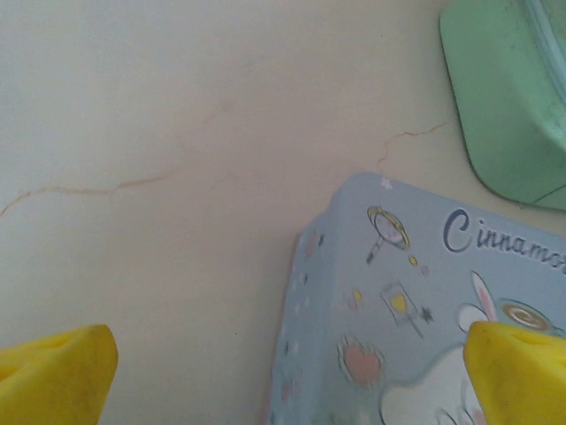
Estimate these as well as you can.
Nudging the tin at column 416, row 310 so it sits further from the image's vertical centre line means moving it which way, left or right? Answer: right
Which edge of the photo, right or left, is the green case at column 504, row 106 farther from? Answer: left
